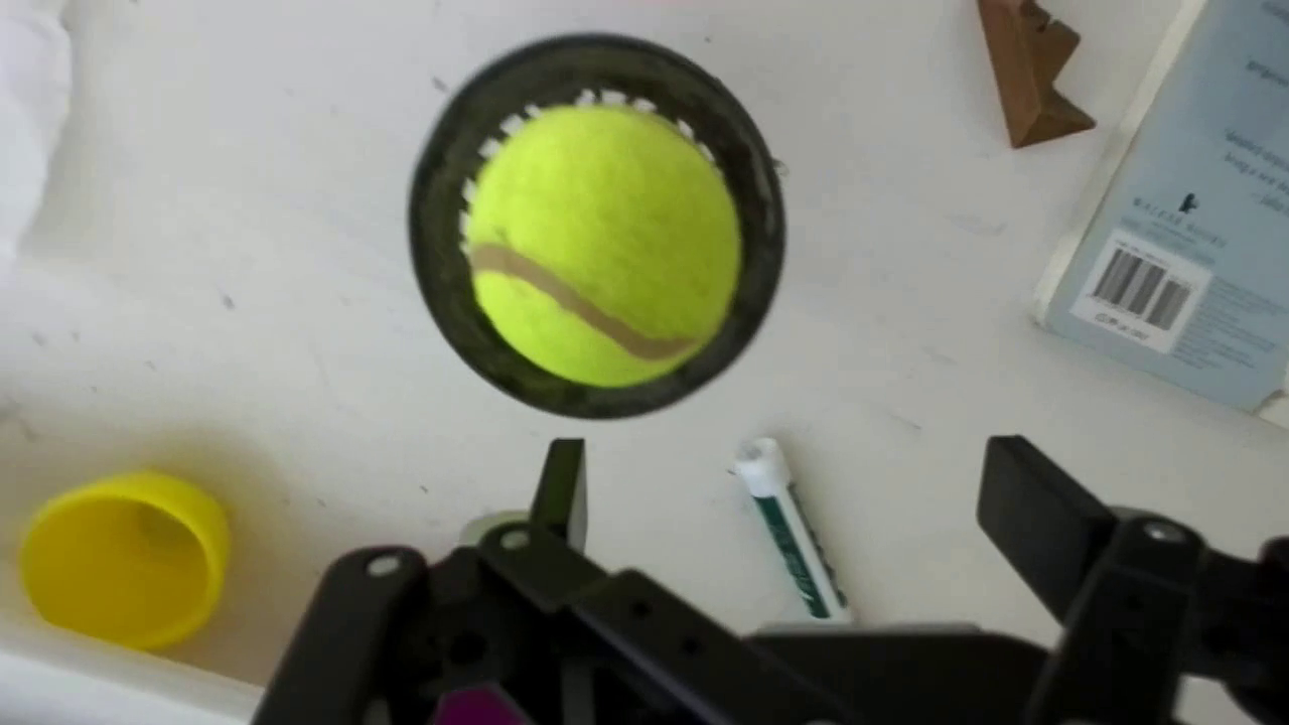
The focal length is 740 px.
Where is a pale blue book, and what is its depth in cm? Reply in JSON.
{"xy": [1183, 231], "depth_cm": 28.9}
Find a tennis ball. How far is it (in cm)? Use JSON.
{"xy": [603, 242], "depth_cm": 14.7}
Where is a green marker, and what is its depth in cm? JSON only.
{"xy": [797, 540], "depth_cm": 31.3}
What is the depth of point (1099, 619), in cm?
8.9
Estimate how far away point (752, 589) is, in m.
0.32
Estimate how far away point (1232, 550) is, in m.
0.35
